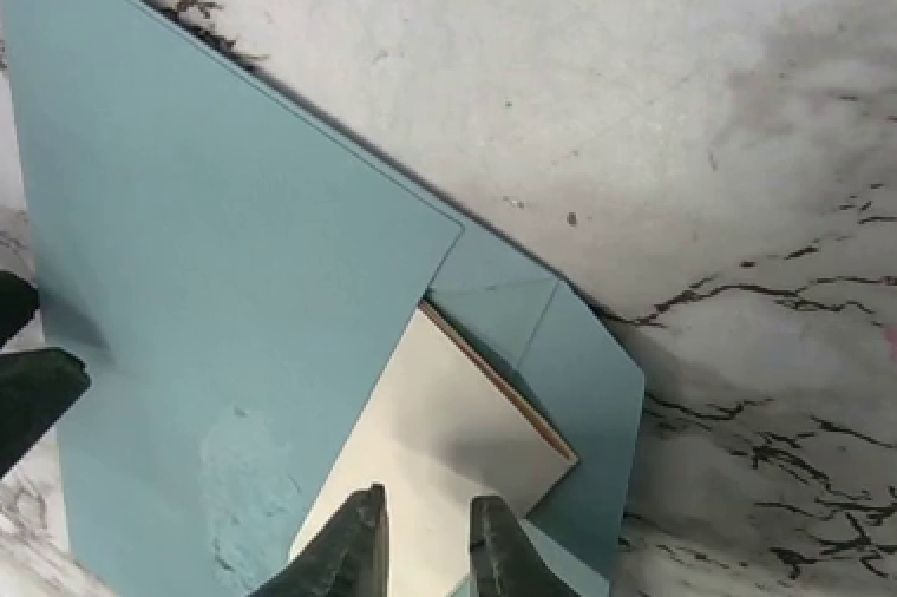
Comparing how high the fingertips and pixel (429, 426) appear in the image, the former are lower.
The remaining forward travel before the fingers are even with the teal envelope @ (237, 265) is 0.045 metres.
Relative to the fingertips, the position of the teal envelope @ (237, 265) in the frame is higher.
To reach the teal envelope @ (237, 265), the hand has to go left.
